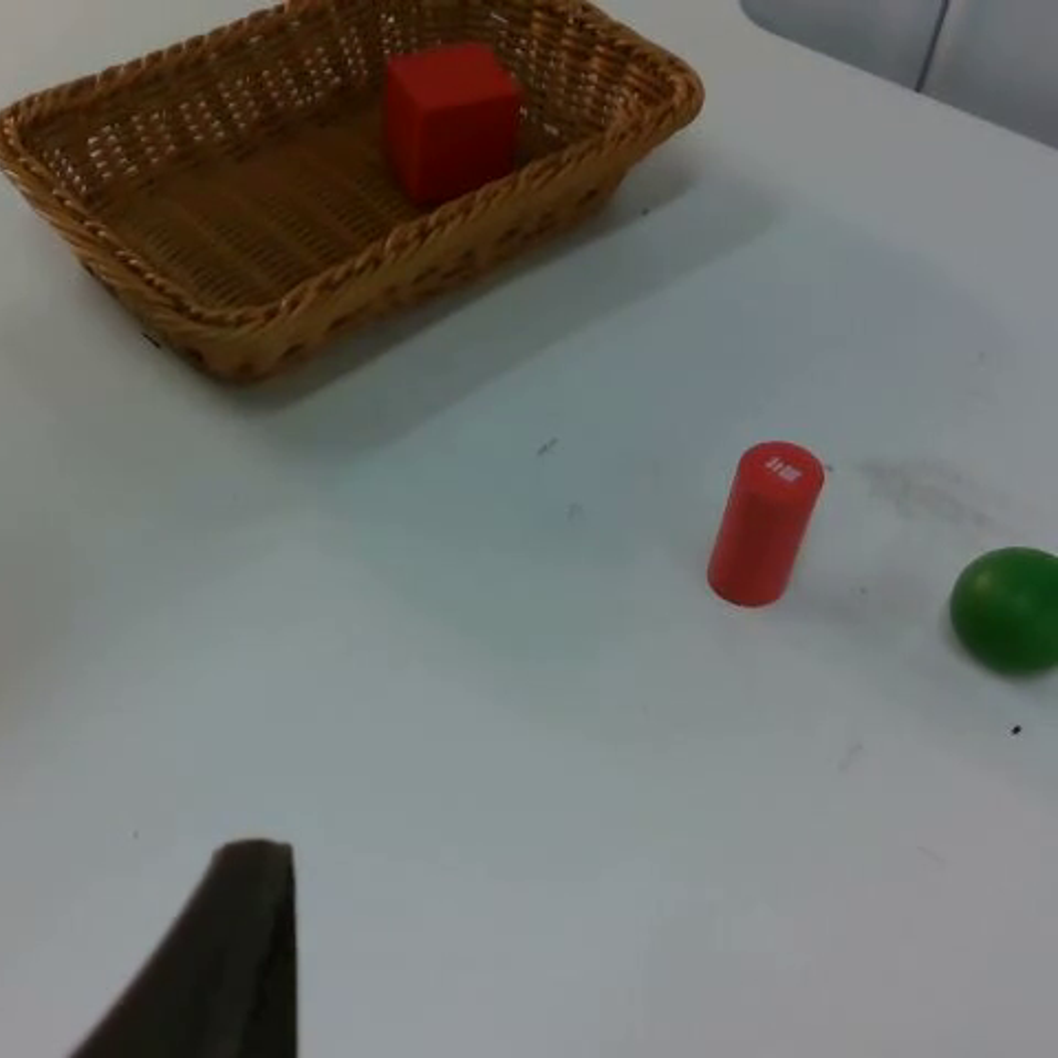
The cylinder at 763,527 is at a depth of 470 mm.
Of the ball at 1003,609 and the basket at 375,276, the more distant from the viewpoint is the basket.
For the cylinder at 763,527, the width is 28 mm.
